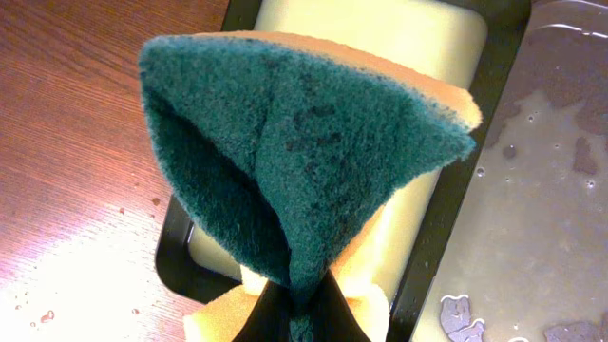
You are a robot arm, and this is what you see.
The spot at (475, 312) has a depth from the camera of 0.239 meters.
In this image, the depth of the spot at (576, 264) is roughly 0.231 meters.
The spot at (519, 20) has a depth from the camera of 0.216 meters.
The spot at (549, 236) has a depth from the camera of 0.232 meters.
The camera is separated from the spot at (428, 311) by 0.242 meters.
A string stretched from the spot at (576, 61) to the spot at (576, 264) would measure 0.152 meters.
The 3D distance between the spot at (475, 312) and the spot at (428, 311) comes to 0.036 meters.
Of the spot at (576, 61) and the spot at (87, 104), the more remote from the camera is the spot at (87, 104).
